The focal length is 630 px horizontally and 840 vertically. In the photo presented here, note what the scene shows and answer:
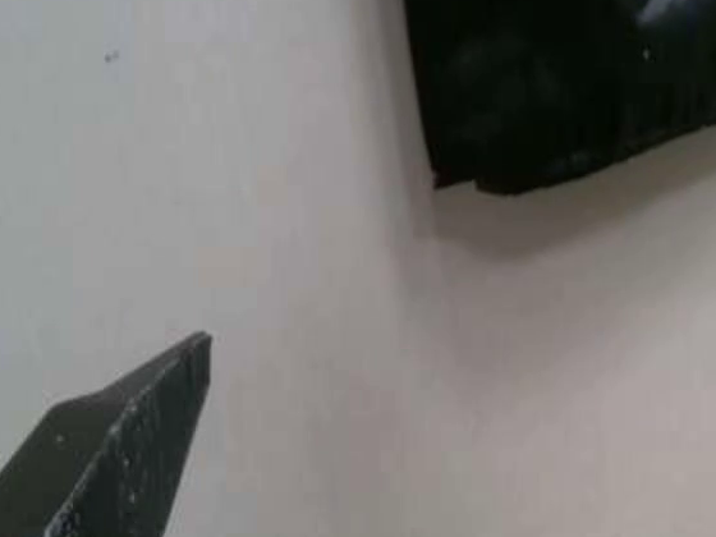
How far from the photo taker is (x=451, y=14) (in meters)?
0.31

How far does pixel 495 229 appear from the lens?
1.282ft

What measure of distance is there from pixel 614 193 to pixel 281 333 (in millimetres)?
222

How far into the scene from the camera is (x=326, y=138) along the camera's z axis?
0.36 metres

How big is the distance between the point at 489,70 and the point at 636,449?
0.916ft

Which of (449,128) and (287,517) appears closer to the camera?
(449,128)

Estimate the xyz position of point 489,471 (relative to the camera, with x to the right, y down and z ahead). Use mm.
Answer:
(98, 114, 454)

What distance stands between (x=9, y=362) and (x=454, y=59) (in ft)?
0.94

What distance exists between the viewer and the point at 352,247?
382 mm

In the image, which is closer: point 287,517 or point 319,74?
point 319,74

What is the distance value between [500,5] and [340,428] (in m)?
0.23

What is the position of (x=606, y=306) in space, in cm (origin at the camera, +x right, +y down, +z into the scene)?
(17.2, 2.0, 41.9)

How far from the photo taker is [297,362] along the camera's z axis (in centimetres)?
40.4

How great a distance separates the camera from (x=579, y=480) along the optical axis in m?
0.47

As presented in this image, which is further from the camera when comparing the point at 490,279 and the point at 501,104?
the point at 490,279

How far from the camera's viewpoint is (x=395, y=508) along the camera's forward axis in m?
0.46

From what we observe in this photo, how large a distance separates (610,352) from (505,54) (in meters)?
0.20

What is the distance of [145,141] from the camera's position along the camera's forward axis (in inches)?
13.70

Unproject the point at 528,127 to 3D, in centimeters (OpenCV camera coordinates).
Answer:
(8.8, -5.4, 32.3)

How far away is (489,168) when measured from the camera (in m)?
0.33

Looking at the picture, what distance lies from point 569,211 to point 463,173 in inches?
3.80
